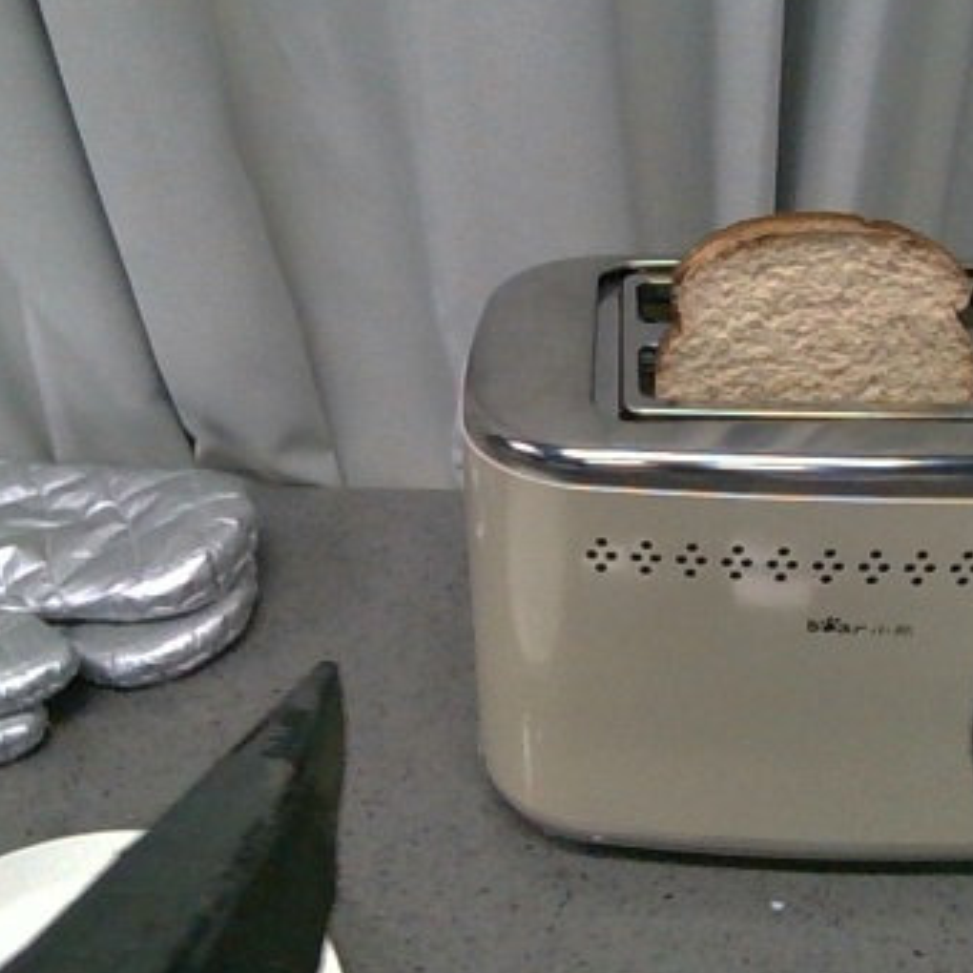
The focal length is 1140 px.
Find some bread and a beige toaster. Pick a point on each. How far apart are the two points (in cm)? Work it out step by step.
Bread: at (814, 316), depth ≈ 35.4 cm
Beige toaster: at (862, 593), depth ≈ 34.0 cm
Gap across the image ≈ 8.5 cm
Depth gap = 35.4 − 34.0 = 1.4 cm
Total distance = √(gap across the image² + depth gap²) = √(8.5² + 1.4²) = 8.6 cm
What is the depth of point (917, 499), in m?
0.323
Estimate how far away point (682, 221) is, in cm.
57.0
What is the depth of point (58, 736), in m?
0.484
